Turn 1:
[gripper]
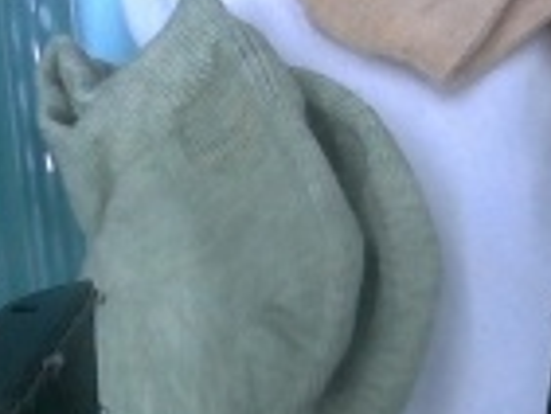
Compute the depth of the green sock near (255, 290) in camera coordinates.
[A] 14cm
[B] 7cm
A
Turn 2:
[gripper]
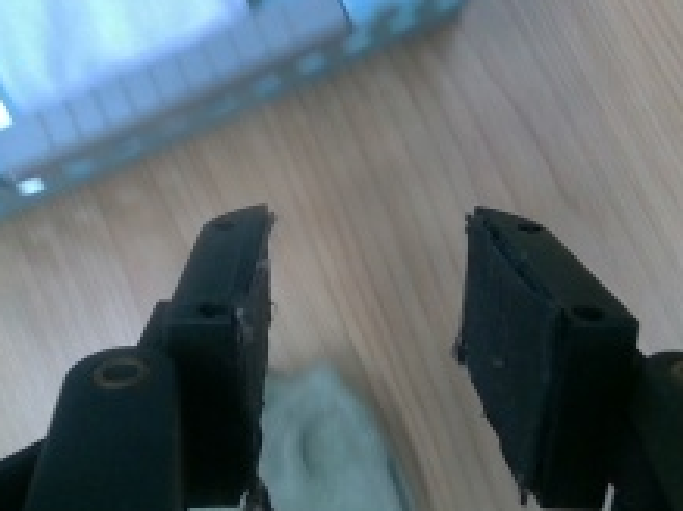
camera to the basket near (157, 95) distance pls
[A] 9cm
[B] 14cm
B
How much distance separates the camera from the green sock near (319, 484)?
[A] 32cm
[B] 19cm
B
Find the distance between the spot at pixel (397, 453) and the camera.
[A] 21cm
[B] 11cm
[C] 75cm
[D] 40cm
A
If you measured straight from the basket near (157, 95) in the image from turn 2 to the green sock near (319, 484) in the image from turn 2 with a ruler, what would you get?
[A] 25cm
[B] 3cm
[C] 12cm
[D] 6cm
C
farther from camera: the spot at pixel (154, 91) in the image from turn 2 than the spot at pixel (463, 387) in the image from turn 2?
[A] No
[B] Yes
A
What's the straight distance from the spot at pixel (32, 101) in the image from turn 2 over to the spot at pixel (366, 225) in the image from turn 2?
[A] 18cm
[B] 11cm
B
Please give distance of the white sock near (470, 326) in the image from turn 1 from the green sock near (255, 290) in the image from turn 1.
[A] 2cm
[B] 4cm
B
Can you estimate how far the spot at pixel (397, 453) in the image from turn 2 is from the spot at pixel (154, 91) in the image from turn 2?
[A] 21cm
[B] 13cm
B
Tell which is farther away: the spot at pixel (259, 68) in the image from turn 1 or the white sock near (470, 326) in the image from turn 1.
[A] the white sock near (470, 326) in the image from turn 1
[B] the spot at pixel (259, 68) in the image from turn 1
A
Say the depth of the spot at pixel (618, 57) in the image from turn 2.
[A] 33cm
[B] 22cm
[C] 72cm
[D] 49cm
B
